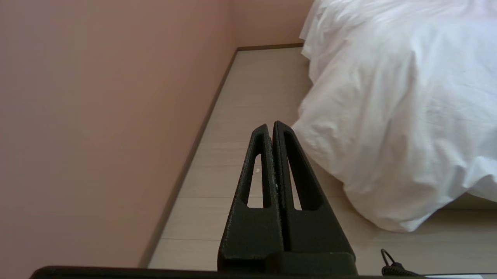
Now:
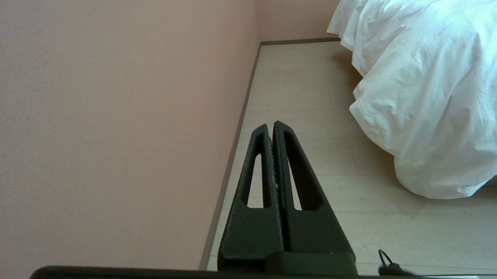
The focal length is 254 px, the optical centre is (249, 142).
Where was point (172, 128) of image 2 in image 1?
[58, 168]
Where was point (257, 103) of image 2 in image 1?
[222, 114]
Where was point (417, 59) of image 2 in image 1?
[355, 78]
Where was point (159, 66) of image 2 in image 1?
[24, 100]
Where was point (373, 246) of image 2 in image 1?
out of view
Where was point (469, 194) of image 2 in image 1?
[411, 229]
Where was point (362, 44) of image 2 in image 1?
[318, 55]
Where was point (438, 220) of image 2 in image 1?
[390, 250]
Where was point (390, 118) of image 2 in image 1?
[332, 142]
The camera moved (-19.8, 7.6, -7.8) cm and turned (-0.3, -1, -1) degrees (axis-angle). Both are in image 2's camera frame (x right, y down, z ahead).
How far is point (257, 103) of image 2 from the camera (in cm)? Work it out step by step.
Same point in image 1: (222, 114)
Lens distortion: small
Without the rotation = (222, 114) rotated by (0.3, 1, 1) degrees = (227, 112)
Disparity in x = 227 − 257 = -30 px
Pixels from centre = 227 − 249 = -22 px
Depth = (focal length × move right − pixels from centre × move ahead) ÷ disparity = (254 × (-19.8) − (-22) × (-7.8)) ÷ (-30) = (-5029.2 − 171.6) ÷ (-30) = -5200.8 ÷ (-30) = 173.4 cm
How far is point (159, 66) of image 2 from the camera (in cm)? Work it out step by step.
Same point in image 1: (24, 100)
Lens distortion: small
Without the rotation = (24, 100) rotated by (0.3, 1, 1) degrees = (32, 95)
Disparity in x = 32 − 159 = -127 px
Pixels from centre = 32 − 249 = -217 px
Depth = (focal length × move right − pixels from centre × move ahead) ÷ disparity = (254 × (-19.8) − (-217) × (-7.8)) ÷ (-127) = (-5029.2 − 1692.6) ÷ (-127) = -6721.8 ÷ (-127) = 52.9 cm
